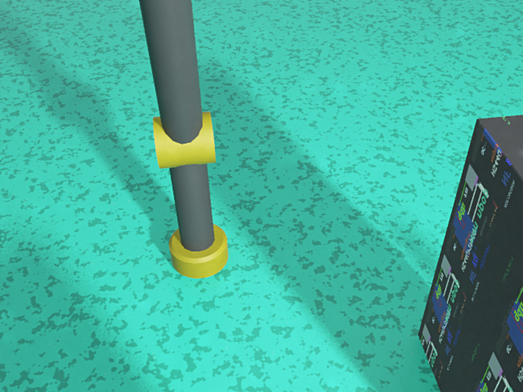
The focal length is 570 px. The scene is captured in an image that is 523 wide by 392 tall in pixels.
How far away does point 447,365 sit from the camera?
1.809ft

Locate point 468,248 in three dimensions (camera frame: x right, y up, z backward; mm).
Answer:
(173, -44, -479)

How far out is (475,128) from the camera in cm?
44.7

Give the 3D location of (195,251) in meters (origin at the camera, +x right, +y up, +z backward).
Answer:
(-0.078, -0.066, -0.681)

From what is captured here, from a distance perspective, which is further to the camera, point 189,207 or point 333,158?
point 333,158

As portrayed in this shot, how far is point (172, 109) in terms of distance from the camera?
1.750ft

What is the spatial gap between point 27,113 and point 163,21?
0.619 meters

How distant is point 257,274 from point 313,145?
276 mm

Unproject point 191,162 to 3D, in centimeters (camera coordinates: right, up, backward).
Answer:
(-7.2, 3.5, -58.9)

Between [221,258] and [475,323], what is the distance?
31.0 cm

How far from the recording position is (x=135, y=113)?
97.4 centimetres

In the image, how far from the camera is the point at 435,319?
57.0 centimetres

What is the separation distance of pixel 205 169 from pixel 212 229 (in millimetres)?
93

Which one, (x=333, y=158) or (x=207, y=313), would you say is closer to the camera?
(x=207, y=313)

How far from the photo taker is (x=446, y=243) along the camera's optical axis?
52.5 cm

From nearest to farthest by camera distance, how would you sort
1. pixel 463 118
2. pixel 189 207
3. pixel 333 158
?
1. pixel 189 207
2. pixel 333 158
3. pixel 463 118

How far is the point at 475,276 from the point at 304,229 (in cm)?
30.8

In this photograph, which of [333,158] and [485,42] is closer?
[333,158]

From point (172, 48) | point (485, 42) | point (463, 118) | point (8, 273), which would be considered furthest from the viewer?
point (485, 42)

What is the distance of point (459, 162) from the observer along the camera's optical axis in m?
0.856

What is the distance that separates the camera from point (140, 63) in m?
1.106

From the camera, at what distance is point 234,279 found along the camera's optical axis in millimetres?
693

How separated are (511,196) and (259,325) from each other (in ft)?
1.090
